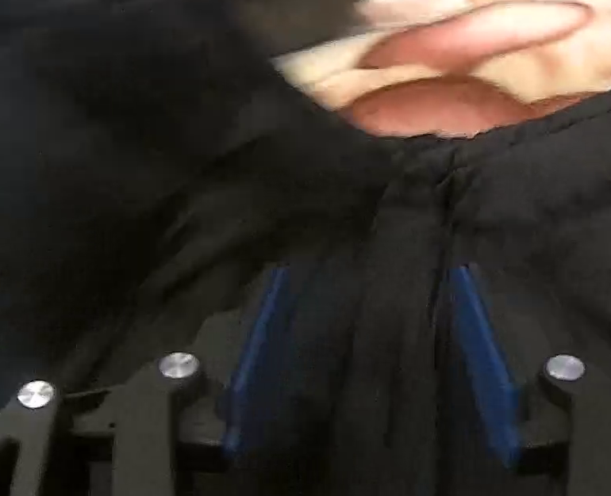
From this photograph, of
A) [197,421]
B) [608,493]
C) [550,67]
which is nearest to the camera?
[608,493]

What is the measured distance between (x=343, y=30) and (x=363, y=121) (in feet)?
0.586

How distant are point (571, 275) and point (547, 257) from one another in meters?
0.011

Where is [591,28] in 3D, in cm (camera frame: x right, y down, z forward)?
(21.3, -15.8, 29.1)

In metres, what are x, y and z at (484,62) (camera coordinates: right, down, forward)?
(0.130, -0.134, 0.321)

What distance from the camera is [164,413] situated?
0.077 metres

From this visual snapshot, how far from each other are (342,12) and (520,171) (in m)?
0.356

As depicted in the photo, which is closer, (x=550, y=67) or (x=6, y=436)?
(x=6, y=436)

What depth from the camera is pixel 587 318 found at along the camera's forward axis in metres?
0.126

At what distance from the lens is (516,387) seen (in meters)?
0.078

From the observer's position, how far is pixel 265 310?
10.5 cm

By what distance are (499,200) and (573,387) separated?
0.110 m

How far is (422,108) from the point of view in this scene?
32.4cm

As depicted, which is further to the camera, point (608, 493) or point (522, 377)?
point (522, 377)

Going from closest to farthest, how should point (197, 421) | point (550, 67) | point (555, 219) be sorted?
point (197, 421)
point (555, 219)
point (550, 67)

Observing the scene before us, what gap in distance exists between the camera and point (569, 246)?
14.5 centimetres

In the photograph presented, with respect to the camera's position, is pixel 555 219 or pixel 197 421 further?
pixel 555 219

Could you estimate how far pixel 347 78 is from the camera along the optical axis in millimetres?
384

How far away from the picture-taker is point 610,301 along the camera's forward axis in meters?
0.125

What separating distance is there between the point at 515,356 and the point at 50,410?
0.085m

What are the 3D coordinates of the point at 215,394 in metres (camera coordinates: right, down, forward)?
(-0.016, 0.027, 0.085)

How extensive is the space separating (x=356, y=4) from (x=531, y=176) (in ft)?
1.200

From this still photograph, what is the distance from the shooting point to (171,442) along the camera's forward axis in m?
0.072
